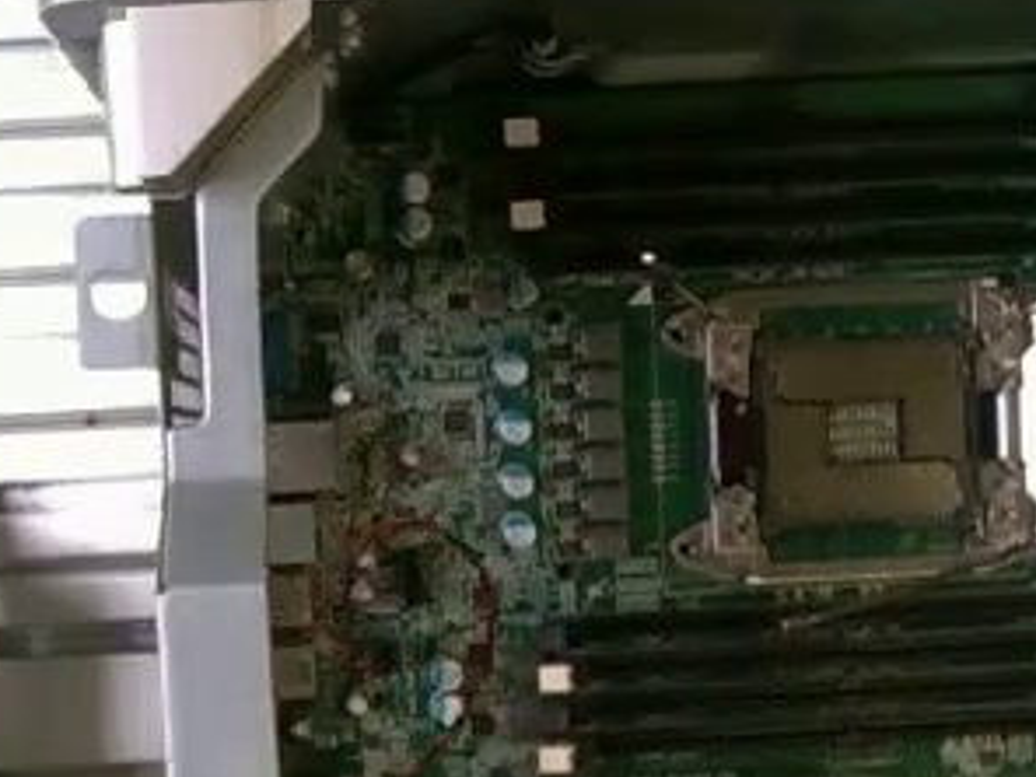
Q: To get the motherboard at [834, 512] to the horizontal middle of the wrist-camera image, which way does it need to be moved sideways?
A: left
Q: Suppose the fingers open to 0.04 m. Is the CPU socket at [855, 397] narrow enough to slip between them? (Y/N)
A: N
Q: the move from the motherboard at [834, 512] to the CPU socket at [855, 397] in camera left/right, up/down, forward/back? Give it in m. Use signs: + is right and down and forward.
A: (+0.005, -0.030, -0.001)
